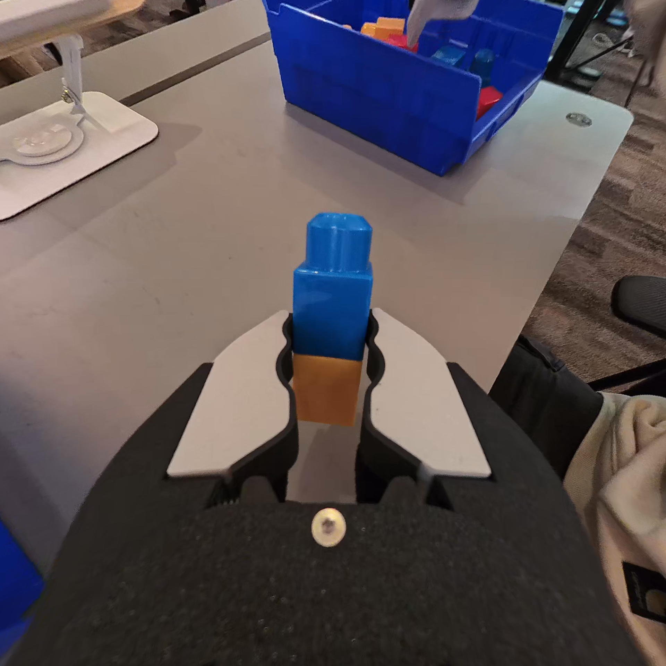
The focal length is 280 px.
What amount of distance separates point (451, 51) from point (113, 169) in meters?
0.438

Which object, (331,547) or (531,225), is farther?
(531,225)

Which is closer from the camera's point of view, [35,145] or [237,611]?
[237,611]

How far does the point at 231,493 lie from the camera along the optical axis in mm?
64

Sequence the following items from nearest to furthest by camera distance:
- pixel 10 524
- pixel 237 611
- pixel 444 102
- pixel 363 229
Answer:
pixel 237 611 < pixel 363 229 < pixel 10 524 < pixel 444 102

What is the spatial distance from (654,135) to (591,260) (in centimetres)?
123.9

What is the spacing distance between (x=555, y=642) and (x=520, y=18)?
0.560 metres

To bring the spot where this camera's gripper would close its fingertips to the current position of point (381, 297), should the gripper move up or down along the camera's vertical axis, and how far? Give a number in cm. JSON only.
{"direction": "up", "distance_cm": 2.4}

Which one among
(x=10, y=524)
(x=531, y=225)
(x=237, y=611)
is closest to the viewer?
(x=237, y=611)

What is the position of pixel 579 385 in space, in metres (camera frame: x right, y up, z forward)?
(0.340, -0.073, 0.386)

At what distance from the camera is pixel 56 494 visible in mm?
189

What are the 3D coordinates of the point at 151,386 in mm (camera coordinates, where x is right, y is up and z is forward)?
(-145, -43, 223)

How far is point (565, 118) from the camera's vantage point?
0.405 meters

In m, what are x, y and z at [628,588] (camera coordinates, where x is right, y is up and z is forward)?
(0.240, -0.208, 0.227)

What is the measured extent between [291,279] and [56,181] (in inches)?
11.98

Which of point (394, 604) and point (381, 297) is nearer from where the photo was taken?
point (394, 604)

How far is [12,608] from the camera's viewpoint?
0.460 ft

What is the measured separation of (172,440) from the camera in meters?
0.068

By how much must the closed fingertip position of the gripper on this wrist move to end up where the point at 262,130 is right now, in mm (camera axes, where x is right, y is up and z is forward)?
(-94, 265, 236)

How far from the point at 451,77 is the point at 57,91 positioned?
547mm

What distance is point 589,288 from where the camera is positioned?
1.177 m

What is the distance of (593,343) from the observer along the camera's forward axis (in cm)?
106.8

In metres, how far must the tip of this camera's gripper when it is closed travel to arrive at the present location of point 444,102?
0.278

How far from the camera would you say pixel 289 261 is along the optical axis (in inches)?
11.07

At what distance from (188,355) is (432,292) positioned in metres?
0.227

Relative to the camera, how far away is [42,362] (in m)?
0.229

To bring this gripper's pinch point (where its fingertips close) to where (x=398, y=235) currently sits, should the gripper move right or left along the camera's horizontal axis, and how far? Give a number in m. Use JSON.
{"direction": "right", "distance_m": 0.071}
